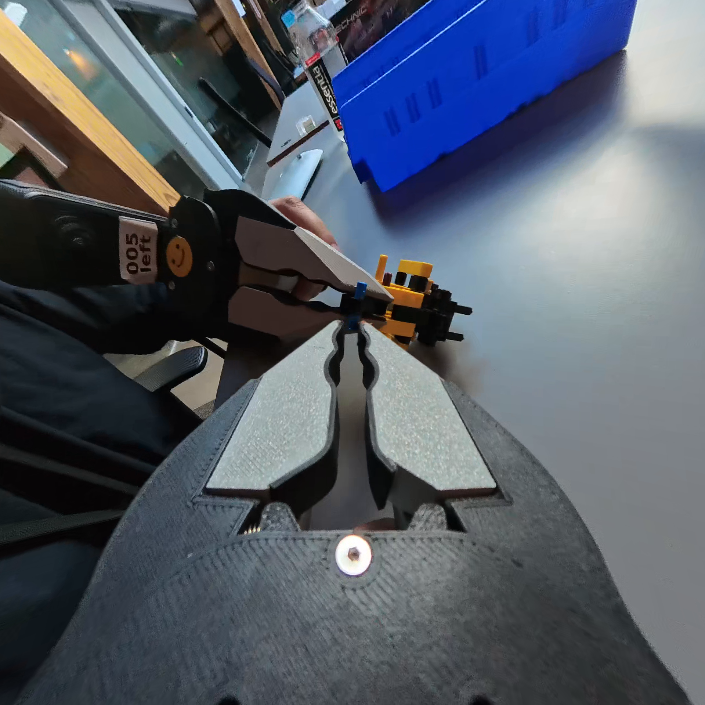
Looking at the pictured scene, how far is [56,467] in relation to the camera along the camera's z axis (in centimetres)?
25.6

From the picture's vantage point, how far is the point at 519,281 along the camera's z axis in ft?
0.655

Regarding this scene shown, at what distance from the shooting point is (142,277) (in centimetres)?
19.0

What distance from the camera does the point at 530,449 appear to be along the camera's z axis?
142 millimetres

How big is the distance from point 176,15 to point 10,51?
21.041ft

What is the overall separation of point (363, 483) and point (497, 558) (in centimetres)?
13.2

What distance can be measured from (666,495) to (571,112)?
33.6 cm

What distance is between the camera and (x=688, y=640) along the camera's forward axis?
0.303 ft

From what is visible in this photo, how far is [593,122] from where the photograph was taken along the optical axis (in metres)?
0.253

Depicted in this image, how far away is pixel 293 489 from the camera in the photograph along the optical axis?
2.59 inches

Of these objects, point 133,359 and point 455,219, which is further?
point 133,359

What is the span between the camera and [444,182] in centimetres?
31.7

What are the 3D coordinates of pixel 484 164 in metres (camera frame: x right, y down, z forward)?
(0.134, -0.191, 0.300)

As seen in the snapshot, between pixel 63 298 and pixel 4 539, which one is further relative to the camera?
pixel 63 298

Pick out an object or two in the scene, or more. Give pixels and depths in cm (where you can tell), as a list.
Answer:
- blue bin [477,95]: 30.3 cm
- blue pin [358,290]: 14.3 cm
- bottle [324,87]
- grey table [572,343]: 16.0 cm

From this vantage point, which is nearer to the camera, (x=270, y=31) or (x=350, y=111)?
(x=350, y=111)

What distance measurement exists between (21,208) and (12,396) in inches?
8.91

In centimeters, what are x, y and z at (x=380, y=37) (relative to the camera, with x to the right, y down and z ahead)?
(6.4, -70.5, 66.2)
